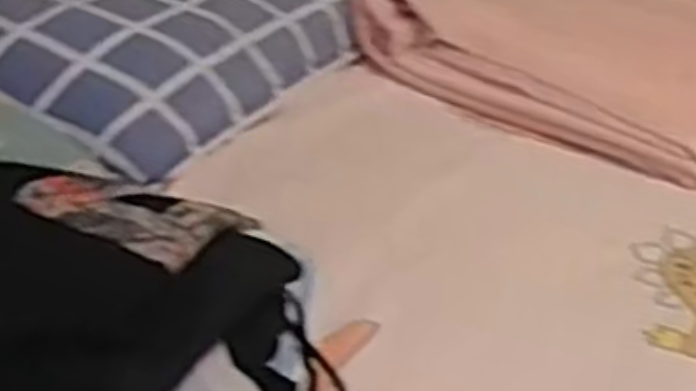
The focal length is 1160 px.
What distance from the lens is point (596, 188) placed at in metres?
1.180

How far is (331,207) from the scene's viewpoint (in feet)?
3.630

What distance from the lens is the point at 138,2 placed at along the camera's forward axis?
4.152 feet

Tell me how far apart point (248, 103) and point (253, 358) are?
0.517m

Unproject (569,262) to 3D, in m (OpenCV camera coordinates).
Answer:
(0.204, 0.062, 1.063)

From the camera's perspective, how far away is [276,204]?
1.088 metres

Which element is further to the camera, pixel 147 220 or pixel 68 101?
pixel 68 101

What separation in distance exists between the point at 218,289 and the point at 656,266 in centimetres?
46.9

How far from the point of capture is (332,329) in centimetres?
93.2

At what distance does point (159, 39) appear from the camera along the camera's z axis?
121.5 cm

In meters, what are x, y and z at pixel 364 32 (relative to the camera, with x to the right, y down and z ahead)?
(0.020, -0.193, 1.379)

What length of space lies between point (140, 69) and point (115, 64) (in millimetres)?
25

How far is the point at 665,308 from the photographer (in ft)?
3.256

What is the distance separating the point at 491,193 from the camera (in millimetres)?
1168

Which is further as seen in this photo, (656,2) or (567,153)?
(656,2)

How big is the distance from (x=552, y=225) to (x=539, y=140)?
0.181 metres

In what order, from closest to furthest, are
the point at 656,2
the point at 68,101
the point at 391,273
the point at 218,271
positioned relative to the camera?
the point at 218,271
the point at 391,273
the point at 68,101
the point at 656,2

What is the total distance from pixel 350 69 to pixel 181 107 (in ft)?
0.874

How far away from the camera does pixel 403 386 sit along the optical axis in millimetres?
874

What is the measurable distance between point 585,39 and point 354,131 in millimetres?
337

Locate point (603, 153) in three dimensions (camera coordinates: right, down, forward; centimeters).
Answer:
(27.6, -4.6, 124.9)

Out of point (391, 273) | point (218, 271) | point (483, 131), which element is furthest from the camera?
point (483, 131)

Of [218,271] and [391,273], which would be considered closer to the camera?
[218,271]
